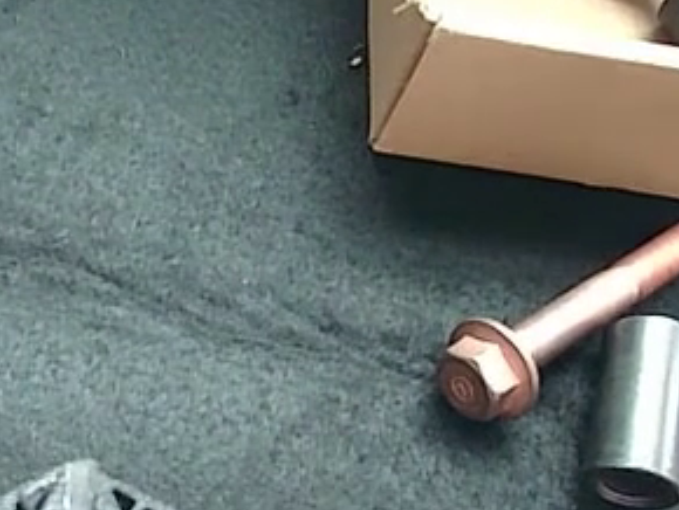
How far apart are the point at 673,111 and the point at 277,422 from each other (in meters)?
0.107

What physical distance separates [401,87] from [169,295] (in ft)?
0.215

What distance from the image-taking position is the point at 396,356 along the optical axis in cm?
22.3

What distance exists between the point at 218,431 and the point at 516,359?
0.198 feet

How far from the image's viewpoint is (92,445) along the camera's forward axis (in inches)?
7.53

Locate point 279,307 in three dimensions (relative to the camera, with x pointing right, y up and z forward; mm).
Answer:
(-12, -11, 219)

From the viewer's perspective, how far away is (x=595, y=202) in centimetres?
26.3

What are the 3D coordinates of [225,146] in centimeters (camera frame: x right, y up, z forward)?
(-2.5, 2.4, 23.6)

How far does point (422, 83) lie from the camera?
22.7cm

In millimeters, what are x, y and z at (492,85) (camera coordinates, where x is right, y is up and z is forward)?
(31, 34, 228)

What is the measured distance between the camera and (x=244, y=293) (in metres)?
0.218

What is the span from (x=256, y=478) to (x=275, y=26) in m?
0.116

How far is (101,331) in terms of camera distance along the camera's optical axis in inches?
7.98

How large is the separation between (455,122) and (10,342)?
0.350 feet

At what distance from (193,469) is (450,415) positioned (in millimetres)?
56

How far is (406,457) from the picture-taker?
0.695 feet

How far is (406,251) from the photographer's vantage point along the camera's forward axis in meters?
0.238

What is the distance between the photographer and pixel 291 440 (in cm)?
20.4
